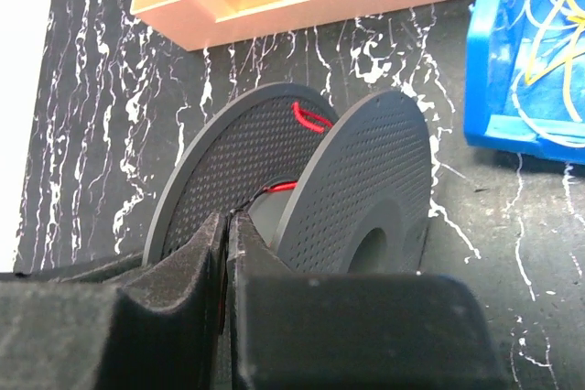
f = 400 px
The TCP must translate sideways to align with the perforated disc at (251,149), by 1.1 centimetres right.
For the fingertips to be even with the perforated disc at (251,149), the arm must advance 6.7 centimetres.
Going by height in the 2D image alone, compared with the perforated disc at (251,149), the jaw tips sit lower.
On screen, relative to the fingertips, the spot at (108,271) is lower.
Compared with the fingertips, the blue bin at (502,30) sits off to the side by 15.2 centimetres right.
